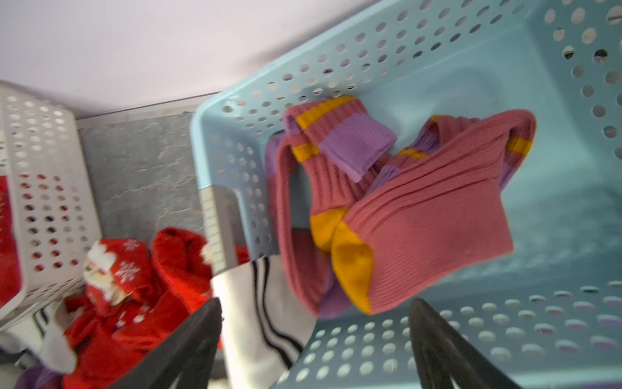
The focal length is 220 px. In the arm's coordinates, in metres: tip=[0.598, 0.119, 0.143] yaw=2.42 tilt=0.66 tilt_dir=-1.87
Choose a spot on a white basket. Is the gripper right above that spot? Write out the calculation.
White basket: at (57, 230)
Spot straight below the gripper: (345, 271)
Gap right in the picture ≈ -0.378 m
Gap up in the picture ≈ 0.022 m
Picture right, in the arm's axes = (cos(yaw), sin(yaw)) = (cos(2.42), sin(2.42)) = (-0.751, 0.661)
Picture up, in the arm's axes = (-sin(yaw), cos(yaw)) = (-0.661, -0.751)
Move = gap right × picture right + gap up × picture up = -0.378 × (-0.751, 0.661) + 0.022 × (-0.661, -0.751) = (0.269, -0.266) m
New position = tip + move = (0.598, 0.119) + (0.269, -0.266) = (0.867, -0.147) m
Distance to move = √(0.269² + (-0.266)²) = 0.378 m
Lined up (within 0.02 m)? 0.378 ≥ 0.02, so no
